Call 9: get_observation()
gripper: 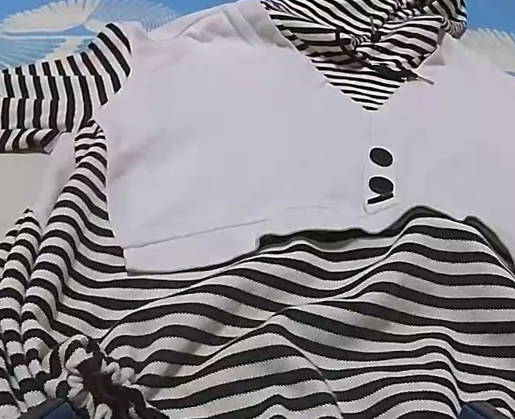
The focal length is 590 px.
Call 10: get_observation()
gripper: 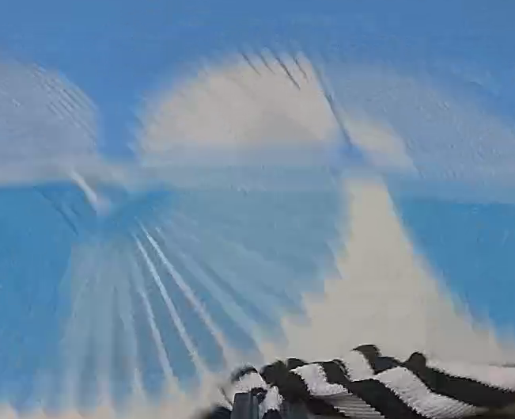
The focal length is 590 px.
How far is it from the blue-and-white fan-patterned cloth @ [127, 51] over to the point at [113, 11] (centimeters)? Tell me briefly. About 9.0 centimeters, straight-line.
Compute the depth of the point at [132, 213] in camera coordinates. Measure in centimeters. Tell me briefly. About 33.5 centimeters from the camera.
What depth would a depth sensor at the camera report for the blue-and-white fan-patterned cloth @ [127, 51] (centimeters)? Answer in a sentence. Its depth is about 48.0 centimeters.
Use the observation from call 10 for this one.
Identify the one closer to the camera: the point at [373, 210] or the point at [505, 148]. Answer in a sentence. Pretty sure it's the point at [373, 210].
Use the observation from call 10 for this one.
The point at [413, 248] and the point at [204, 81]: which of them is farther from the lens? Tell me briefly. The point at [204, 81], I'd say.
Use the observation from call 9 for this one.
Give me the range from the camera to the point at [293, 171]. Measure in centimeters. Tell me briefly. Maybe 47.7 centimeters.
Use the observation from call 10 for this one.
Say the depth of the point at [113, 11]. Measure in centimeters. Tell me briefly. About 54.1 centimeters.
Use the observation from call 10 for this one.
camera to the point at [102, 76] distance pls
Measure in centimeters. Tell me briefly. Looks like 44.8 centimeters.
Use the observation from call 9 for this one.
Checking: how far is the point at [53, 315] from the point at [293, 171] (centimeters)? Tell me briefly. Close to 22.9 centimeters.
